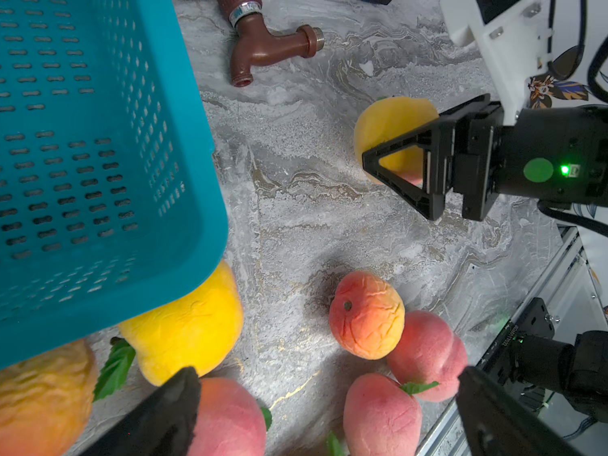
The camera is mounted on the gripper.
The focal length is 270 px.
What's the z-distance of the brown tap @ <260, 49> from the camera? (in mm)
Estimated at 245 mm.
Is the basket @ <87, 213> rightward of where the gripper currently is? True or false?
false
Distance from the jaw tips to the basket @ <87, 213> along the approach axis? (in mm)
114 mm more.
